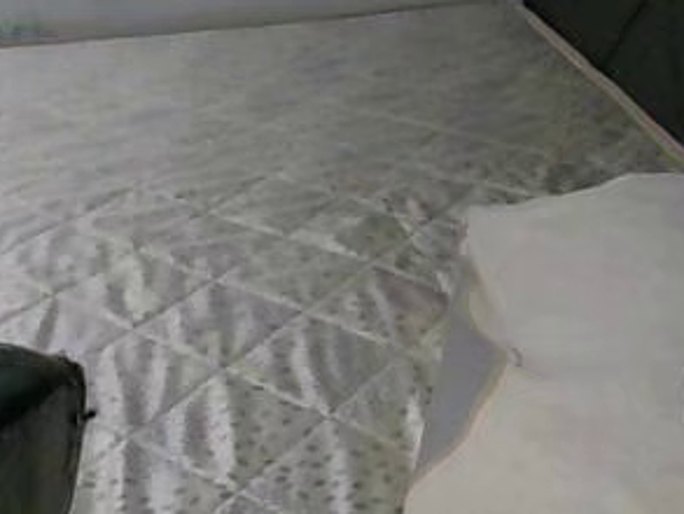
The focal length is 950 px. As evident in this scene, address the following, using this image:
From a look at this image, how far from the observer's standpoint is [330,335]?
0.743 metres

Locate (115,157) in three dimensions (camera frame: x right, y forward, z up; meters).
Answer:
(-0.241, 1.016, 0.103)

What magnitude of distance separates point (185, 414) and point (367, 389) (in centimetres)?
13.2

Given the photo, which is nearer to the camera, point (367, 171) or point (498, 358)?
point (498, 358)

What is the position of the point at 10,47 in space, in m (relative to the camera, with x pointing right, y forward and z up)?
(-0.452, 1.307, 0.282)

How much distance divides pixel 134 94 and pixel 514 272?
699 mm

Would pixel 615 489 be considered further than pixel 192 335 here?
No

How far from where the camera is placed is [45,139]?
3.481 feet

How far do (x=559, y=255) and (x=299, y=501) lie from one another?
0.222 meters

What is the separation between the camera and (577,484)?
0.405 metres

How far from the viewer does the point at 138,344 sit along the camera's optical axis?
73.7 centimetres

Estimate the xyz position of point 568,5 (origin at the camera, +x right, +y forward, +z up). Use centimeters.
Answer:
(28.3, 122.1, 31.1)

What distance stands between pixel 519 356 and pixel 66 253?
497 mm

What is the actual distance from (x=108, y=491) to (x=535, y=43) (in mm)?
863

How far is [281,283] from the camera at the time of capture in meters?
0.805

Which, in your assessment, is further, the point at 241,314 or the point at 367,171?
the point at 367,171

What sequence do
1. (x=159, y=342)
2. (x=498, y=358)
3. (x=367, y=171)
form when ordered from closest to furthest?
(x=498, y=358) → (x=159, y=342) → (x=367, y=171)

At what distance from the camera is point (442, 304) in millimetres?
774

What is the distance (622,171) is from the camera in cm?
95.1

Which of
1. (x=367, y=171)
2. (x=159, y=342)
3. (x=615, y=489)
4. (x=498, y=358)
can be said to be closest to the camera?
(x=615, y=489)

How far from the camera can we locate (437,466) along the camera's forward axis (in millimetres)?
462

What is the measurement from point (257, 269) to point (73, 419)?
728 mm

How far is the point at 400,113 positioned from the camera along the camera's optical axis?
108.2 cm
